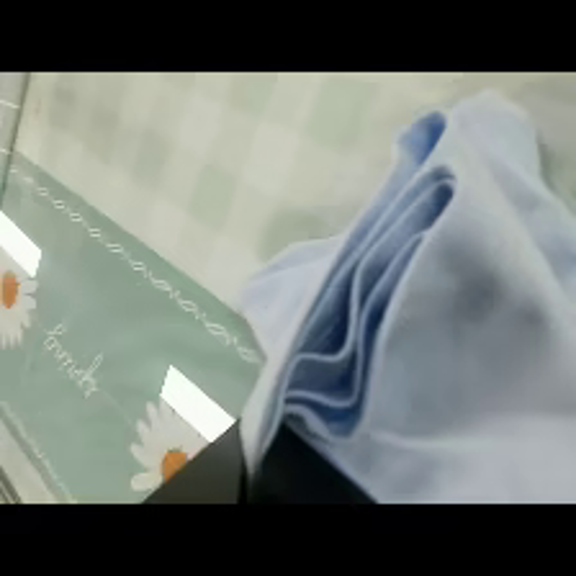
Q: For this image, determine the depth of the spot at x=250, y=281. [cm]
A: approximately 38.8 centimetres
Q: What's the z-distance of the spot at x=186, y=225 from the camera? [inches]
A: approximately 17.1 inches
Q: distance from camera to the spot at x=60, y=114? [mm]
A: approximately 557 millimetres
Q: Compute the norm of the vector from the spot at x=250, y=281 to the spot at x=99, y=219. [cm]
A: approximately 19.6 centimetres
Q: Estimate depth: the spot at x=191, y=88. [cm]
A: approximately 42.7 centimetres
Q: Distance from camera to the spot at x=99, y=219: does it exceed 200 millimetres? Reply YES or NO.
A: YES
